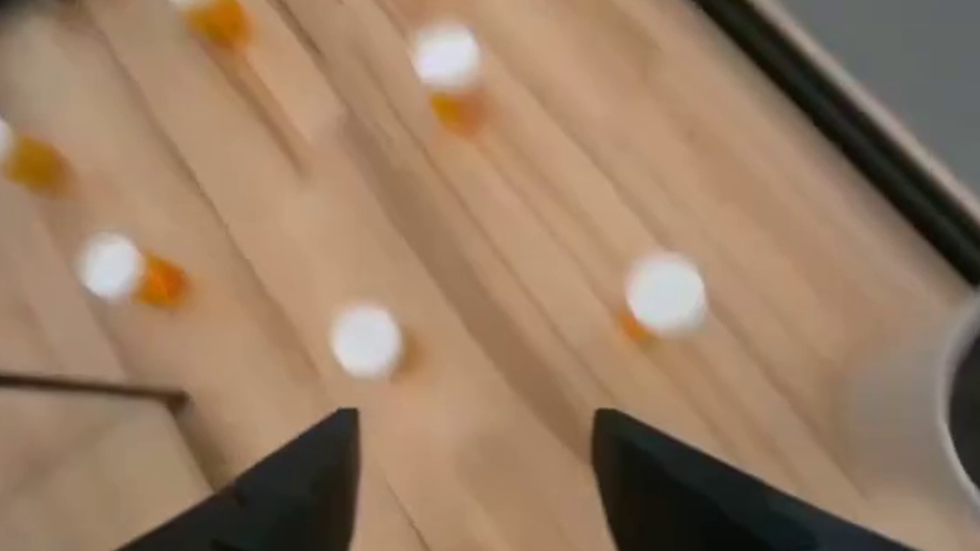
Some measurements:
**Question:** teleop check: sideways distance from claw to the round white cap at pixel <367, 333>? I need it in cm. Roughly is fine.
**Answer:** left: 5

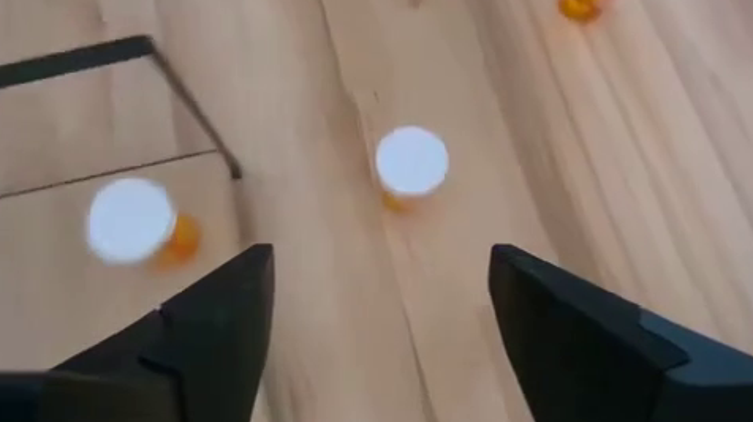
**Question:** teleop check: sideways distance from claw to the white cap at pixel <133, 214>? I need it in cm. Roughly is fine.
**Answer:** left: 12

